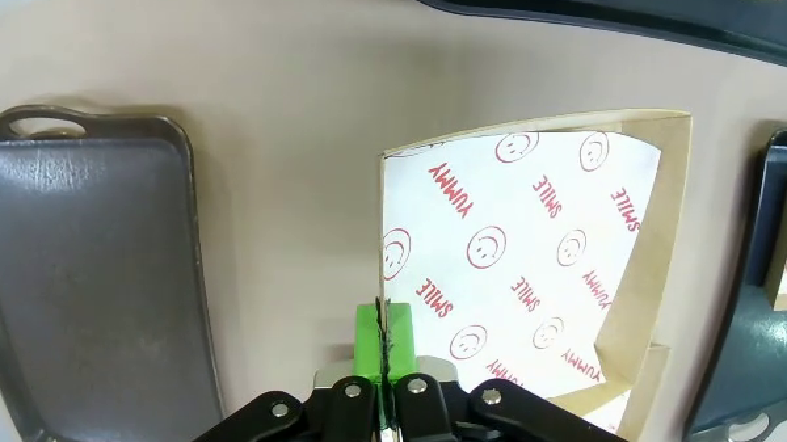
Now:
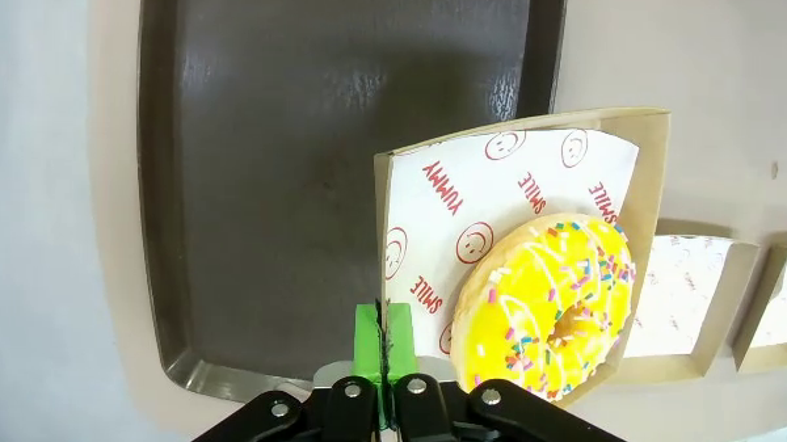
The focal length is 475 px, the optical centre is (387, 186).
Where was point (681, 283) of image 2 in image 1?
hidden
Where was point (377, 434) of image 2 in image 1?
on the gripper
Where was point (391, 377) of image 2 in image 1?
on the gripper
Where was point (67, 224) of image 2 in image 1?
out of view
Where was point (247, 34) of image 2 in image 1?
[10, 212]
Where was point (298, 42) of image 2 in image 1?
[38, 218]
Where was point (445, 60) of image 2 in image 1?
[130, 228]
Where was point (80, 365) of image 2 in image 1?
hidden
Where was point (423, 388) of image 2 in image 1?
on the gripper
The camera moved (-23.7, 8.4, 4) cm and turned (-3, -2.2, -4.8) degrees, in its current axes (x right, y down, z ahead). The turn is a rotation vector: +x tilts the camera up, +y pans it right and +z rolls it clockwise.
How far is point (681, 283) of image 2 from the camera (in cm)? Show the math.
Match in image 1: hidden, so can't triangulate
Depth by eye ≈ 36.4 cm
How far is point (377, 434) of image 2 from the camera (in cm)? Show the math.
Match in image 1: it moves with the camera, so can't triangulate
Depth by eye ≈ 9.3 cm
